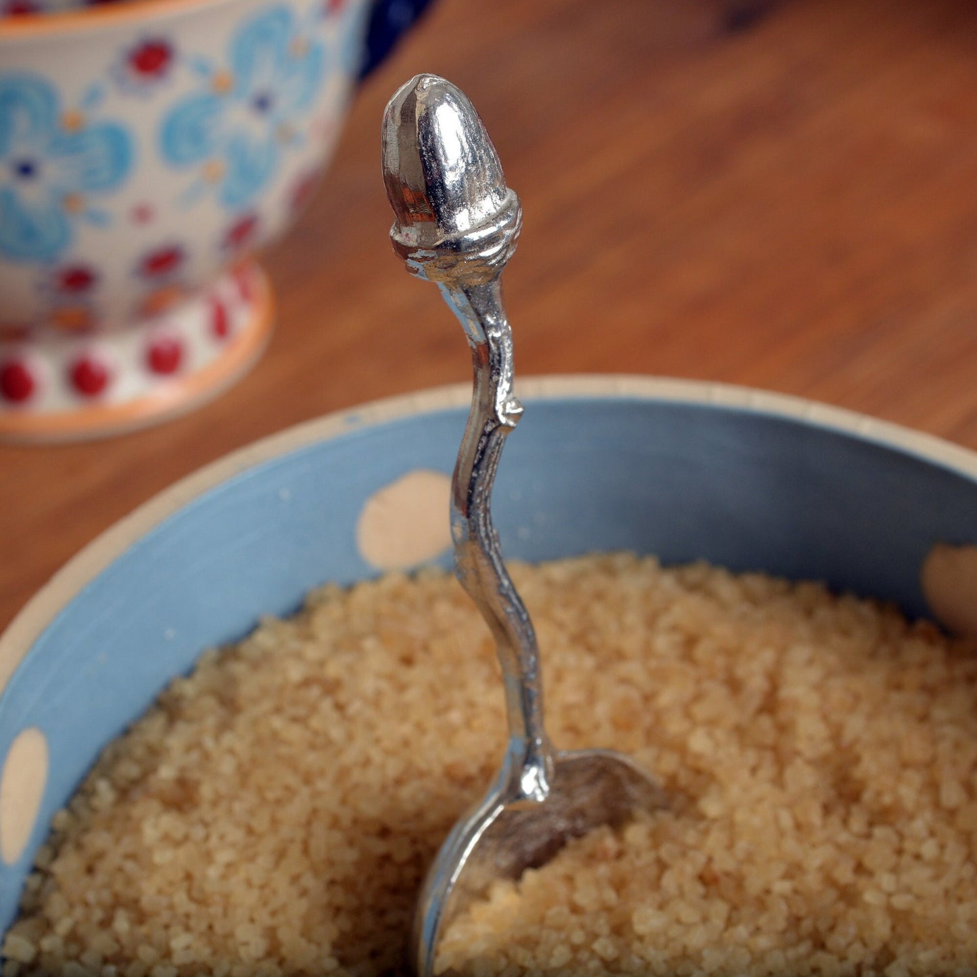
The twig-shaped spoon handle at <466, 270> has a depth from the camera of 20.0cm.
